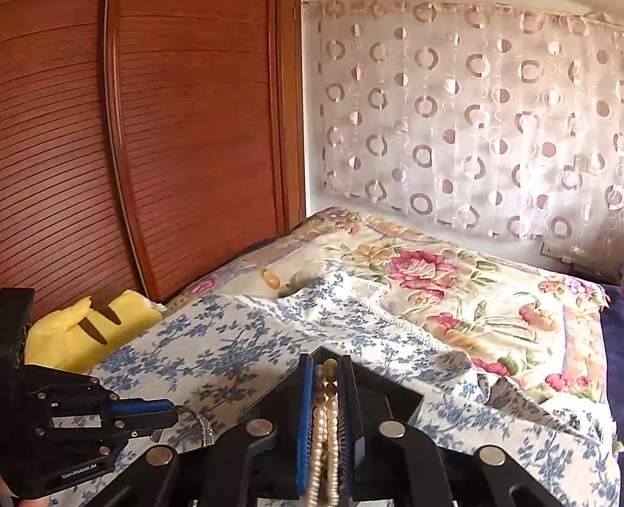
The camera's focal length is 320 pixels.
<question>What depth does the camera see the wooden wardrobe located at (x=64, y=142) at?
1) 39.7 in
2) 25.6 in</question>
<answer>2</answer>
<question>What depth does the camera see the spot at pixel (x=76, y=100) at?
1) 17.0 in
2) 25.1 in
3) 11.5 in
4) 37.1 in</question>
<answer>2</answer>
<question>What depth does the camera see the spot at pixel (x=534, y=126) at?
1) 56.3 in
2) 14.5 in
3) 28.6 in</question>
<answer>1</answer>
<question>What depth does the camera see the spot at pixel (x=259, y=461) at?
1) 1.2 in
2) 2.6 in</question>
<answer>2</answer>
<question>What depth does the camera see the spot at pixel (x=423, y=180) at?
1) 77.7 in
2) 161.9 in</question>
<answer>1</answer>
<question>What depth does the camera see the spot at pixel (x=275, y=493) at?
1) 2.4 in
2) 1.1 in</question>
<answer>1</answer>
